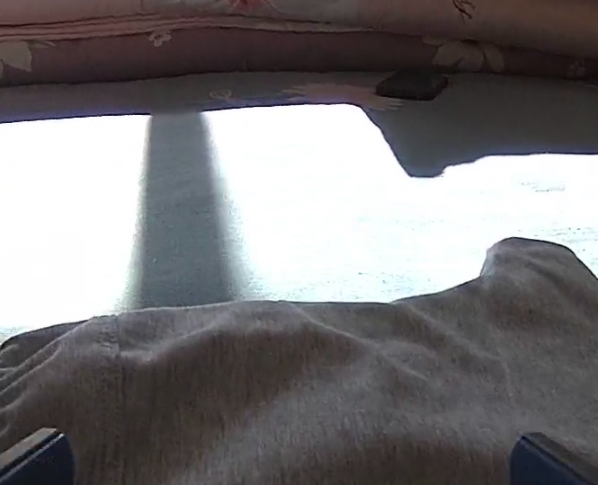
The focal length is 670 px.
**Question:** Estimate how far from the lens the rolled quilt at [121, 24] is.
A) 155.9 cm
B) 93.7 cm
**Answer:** B

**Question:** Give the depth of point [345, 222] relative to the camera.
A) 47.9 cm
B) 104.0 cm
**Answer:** A

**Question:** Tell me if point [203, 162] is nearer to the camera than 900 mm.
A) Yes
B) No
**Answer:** A

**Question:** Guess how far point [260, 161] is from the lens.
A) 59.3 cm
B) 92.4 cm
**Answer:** A

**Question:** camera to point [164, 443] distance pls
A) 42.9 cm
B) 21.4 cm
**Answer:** B

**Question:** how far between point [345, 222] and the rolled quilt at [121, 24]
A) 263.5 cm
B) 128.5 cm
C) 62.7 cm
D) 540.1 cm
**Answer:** C

